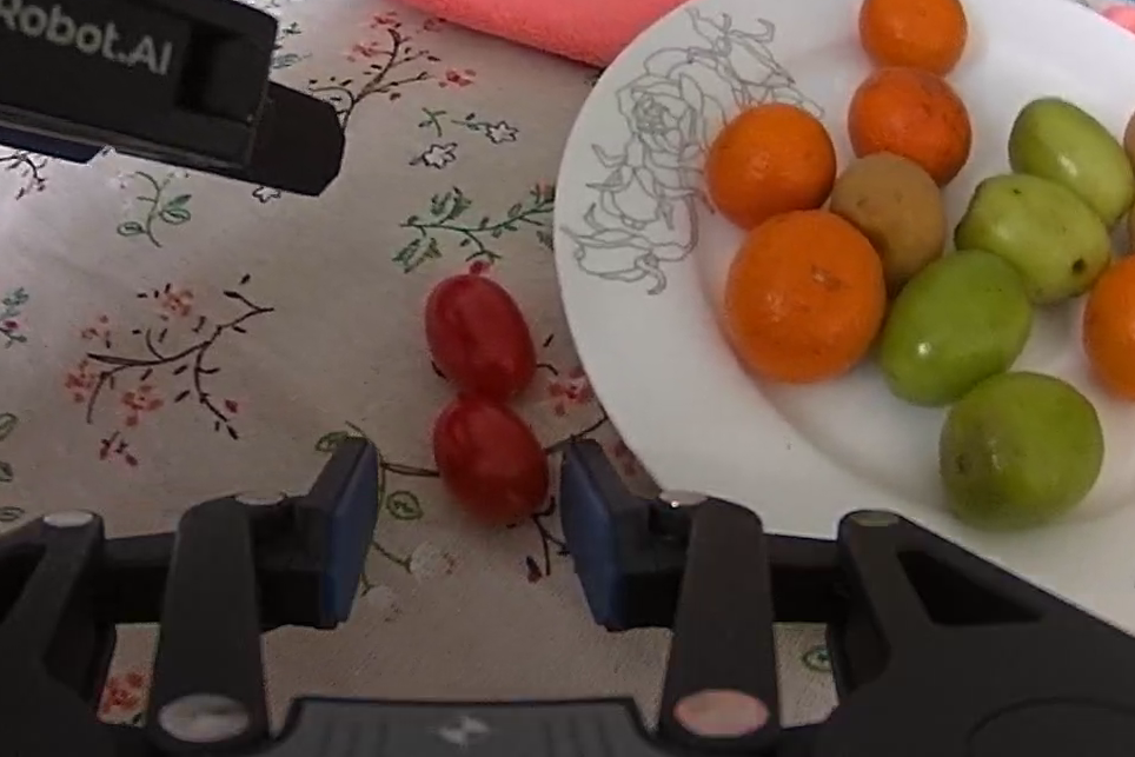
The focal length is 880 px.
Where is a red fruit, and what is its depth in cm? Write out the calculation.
Location: (489, 458)
Edge pixels: (446, 407), (533, 512)
Size in pixels = √((533 - 446)² + (512 - 407)²) = 136 px
True size ≈ 2.7 cm
Depth = focal length × true size / size in pixels = 880 × 2.7 / 136 = 17.5 cm
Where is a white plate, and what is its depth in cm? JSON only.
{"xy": [626, 177], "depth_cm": 20.1}
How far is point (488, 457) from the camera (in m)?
0.16
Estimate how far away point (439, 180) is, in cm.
23.4
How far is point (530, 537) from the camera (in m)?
0.17
